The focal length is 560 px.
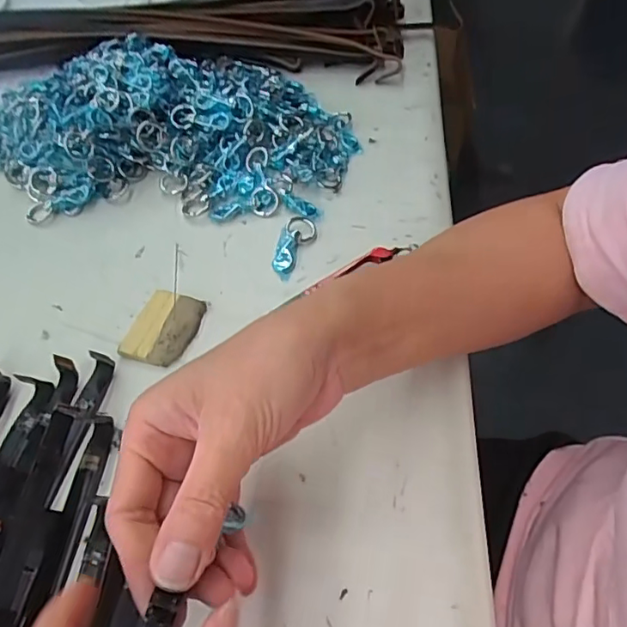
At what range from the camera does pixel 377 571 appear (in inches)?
10.84

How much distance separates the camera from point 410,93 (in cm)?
52.2

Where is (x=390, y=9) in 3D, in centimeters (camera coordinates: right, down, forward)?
(8.0, -31.7, 58.4)

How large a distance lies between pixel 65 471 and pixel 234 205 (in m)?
0.225

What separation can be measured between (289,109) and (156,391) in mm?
331

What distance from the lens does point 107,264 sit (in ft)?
1.343

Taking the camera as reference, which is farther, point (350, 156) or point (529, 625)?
point (350, 156)

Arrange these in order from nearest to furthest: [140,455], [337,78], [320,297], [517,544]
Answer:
[140,455]
[320,297]
[517,544]
[337,78]

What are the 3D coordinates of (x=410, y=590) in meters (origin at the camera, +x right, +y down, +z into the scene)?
(0.047, 0.134, 0.270)

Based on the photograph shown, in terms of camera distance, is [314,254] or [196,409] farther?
[314,254]

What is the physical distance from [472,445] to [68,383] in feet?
0.792

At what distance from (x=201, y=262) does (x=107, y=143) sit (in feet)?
0.436

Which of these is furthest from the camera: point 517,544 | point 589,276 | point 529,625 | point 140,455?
point 517,544

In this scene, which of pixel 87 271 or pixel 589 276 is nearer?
pixel 589 276

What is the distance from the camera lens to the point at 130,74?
46.4 centimetres

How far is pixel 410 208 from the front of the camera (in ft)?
1.417

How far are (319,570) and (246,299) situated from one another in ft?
0.592

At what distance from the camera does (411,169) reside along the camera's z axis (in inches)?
18.21

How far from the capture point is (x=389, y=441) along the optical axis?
0.312 meters

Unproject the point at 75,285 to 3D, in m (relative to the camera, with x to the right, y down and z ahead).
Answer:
(-0.169, -0.020, 0.396)

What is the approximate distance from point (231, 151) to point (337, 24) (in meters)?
0.194

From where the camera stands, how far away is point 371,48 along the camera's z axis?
1.803 ft

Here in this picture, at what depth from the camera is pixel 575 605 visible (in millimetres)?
318
